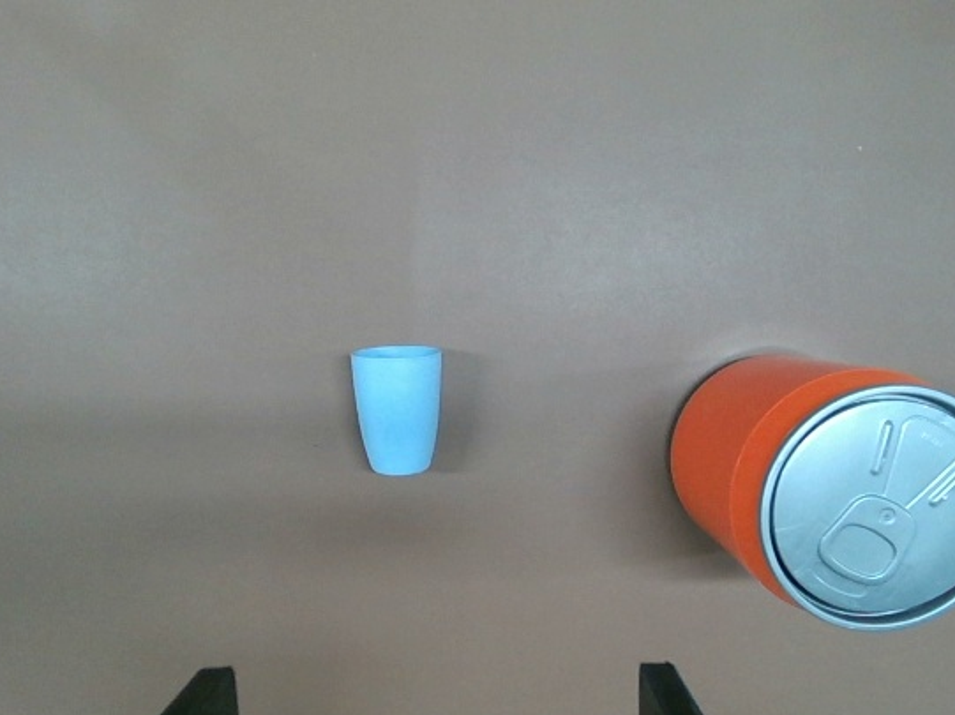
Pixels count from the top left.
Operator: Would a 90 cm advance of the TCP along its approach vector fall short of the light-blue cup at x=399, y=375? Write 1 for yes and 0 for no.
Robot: 0
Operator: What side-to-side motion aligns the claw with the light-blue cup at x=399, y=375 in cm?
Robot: Left: 5.6 cm
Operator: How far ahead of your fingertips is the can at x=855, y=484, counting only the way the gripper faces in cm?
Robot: 26.9 cm
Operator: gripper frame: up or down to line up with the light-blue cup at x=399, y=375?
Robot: Up
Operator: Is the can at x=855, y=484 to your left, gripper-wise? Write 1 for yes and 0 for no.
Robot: 0
